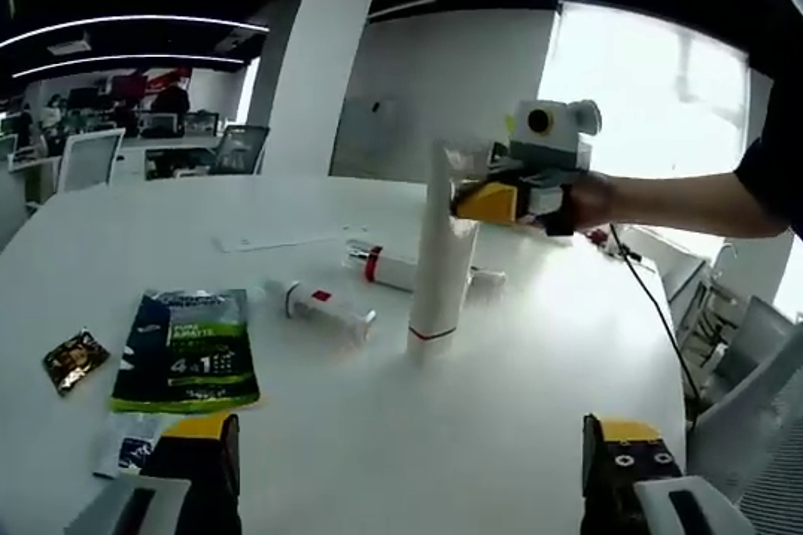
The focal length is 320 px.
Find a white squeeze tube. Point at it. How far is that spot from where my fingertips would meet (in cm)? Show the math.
Where the fingertips would meet: pixel (407, 398), depth: about 12.4 cm
White squeeze tube: pixel (447, 239), depth: about 21.8 cm
Forward = object depth - fingertip depth = 21.8 - 12.4 = 9.4 cm
Right of the fingertips: about 2.7 cm
Down from the fingertips: about -7.7 cm
Total distance = sqrt(forward^2 + right^2 + down^2) = sqrt(9.4^2 + 2.7^2 + (-7.7)^2) = 12.4 cm
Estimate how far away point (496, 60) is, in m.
2.29
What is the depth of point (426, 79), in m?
2.77
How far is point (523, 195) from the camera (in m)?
0.22
